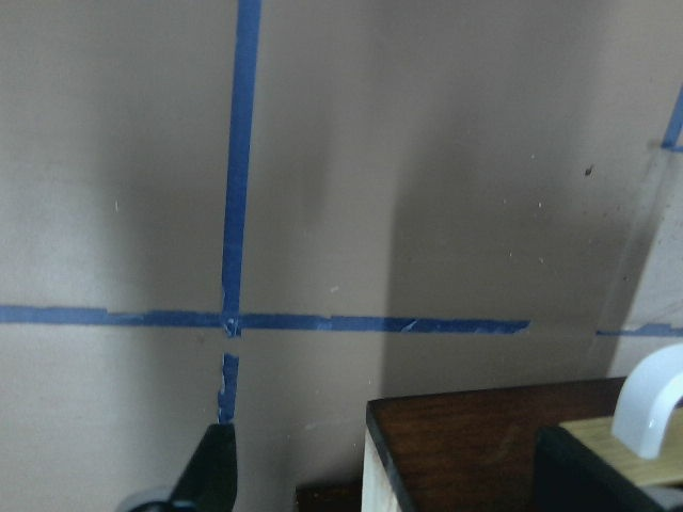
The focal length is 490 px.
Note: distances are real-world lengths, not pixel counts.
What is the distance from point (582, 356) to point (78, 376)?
31.1cm

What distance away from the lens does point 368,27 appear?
0.234m

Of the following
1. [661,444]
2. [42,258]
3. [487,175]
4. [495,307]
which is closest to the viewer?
[661,444]

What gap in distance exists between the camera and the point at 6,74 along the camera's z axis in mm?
211

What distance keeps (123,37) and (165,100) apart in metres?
0.030

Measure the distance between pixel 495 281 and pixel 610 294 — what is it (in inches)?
3.35

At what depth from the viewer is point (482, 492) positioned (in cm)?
21.0

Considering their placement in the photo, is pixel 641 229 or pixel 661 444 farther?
pixel 641 229

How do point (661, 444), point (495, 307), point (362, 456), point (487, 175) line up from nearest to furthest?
point (661, 444), point (487, 175), point (495, 307), point (362, 456)

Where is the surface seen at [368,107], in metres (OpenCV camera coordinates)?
(0.012, -0.075, 0.247)

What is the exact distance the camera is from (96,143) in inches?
8.96

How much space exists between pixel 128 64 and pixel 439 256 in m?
0.185

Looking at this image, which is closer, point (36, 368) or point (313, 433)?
point (36, 368)

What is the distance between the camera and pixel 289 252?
266 mm

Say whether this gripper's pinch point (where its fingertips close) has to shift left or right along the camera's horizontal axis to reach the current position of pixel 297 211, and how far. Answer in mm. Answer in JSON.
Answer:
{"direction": "left", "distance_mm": 37}

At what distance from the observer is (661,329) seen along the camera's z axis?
13.38 inches

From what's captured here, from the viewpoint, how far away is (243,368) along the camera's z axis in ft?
0.935

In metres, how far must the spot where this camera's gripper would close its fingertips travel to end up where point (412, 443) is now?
0.089

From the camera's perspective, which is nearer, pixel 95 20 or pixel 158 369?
pixel 95 20

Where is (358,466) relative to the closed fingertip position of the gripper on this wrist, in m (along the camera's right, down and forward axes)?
(-0.003, 0.081, 0.168)

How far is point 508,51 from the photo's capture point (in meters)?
0.251

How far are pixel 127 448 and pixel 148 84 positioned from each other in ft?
0.669

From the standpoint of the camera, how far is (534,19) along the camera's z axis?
0.248 metres

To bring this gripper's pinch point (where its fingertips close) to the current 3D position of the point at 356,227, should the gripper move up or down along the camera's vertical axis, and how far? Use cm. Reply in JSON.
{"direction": "up", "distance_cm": 7.4}

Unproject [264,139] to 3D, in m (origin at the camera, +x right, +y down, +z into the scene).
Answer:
(-0.039, -0.058, 0.242)

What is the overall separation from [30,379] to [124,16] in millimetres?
189

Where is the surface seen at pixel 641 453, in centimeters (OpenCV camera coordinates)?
(12.4, 8.1, 20.5)
